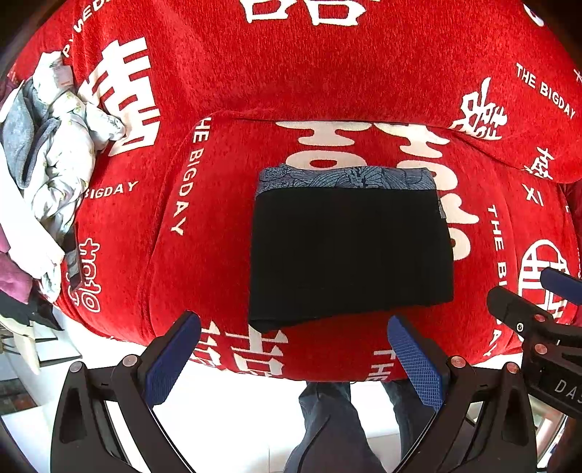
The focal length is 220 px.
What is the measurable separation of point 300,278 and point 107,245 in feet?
1.37

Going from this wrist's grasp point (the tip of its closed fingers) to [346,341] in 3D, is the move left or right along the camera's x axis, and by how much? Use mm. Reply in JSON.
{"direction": "right", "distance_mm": 79}

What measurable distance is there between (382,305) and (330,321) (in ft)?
0.27

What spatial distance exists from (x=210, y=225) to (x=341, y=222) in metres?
0.21

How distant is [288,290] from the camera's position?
0.26 m

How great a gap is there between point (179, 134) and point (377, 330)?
55.7cm

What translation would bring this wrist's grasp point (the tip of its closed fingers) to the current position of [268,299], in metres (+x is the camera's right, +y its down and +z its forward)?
(-0.027, 0.029, 0.132)

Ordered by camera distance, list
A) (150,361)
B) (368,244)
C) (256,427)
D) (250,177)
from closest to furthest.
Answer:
1. (150,361)
2. (368,244)
3. (250,177)
4. (256,427)

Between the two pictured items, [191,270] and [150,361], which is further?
[191,270]

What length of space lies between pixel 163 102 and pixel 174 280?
0.41 metres

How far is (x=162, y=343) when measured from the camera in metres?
0.08

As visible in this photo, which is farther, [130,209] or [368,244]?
[130,209]

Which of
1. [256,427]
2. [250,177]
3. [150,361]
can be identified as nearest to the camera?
[150,361]

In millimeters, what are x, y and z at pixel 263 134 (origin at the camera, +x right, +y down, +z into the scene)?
(-54, -217, 395)

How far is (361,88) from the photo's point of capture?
0.32 metres

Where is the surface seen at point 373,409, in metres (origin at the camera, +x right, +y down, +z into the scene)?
(0.337, 0.671, 0.701)

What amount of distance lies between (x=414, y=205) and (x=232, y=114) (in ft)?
1.26

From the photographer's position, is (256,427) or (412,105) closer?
(412,105)

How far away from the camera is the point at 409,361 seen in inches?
3.36

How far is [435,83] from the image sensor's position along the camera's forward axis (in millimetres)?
266

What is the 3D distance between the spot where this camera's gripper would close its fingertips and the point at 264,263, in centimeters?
15.2

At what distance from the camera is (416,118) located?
1.152 ft

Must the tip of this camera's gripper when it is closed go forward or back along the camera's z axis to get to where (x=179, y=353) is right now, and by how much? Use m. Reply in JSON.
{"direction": "back", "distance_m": 0.044}

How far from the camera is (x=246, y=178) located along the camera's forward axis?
370 millimetres

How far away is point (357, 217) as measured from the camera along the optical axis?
274 mm

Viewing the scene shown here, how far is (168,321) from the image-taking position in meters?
0.33

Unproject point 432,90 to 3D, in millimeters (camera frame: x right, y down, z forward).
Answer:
(266, -295, 284)
